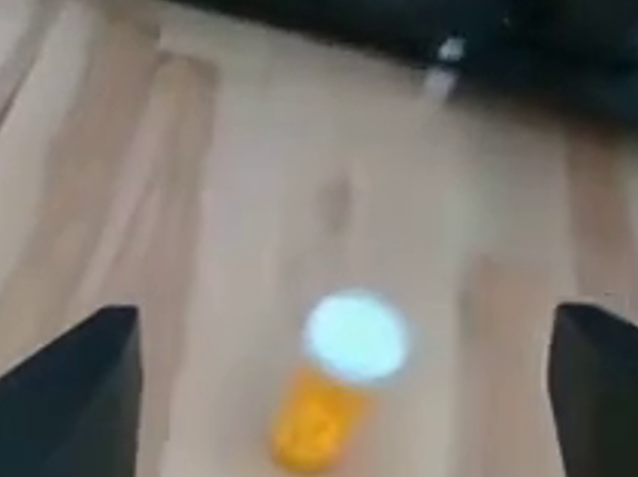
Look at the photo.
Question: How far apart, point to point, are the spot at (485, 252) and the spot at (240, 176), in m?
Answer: 0.096 meters

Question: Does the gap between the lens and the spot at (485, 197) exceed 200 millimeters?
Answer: yes

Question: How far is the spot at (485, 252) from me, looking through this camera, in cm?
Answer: 37.8 centimeters

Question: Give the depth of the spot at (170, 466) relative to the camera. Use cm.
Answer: 29.1 centimeters

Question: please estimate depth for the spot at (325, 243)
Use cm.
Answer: 36.0 centimeters

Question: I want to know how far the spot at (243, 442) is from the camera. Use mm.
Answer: 302 millimeters

